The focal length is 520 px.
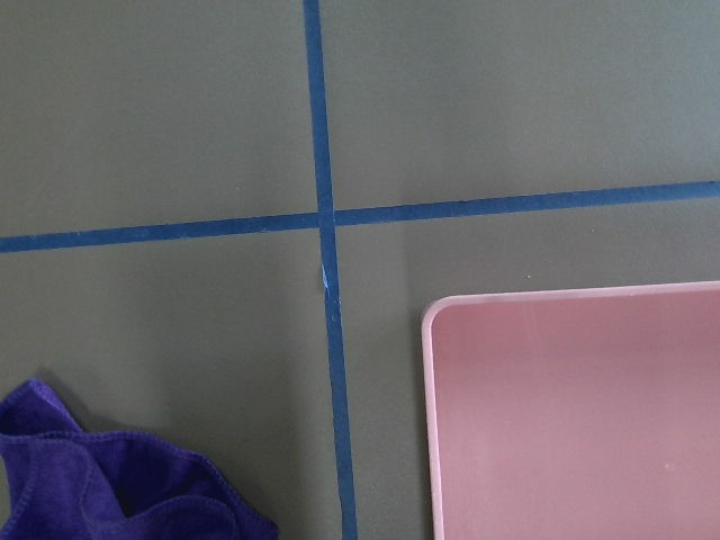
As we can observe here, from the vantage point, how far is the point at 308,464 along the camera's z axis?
0.34 m

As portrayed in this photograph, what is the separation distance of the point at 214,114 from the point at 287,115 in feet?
0.15

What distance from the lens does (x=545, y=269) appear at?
335 mm

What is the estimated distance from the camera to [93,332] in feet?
1.12

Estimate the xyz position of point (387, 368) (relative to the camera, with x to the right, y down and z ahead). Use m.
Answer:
(0.017, 0.065, 0.337)

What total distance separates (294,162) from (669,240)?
247 mm

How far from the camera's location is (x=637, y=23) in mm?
333

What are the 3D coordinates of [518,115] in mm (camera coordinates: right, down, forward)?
(101, -98, 334)

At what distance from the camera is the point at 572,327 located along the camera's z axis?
333mm

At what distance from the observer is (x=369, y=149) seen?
1.101ft

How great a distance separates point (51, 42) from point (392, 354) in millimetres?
301

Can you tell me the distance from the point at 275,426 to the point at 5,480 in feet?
0.61

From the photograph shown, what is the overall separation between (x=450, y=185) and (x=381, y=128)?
0.188ft

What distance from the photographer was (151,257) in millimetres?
338

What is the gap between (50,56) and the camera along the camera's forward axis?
337 mm

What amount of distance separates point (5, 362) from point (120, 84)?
0.649ft

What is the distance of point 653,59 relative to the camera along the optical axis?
1.091 feet

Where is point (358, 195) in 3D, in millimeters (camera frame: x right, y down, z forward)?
(-2, -47, 336)
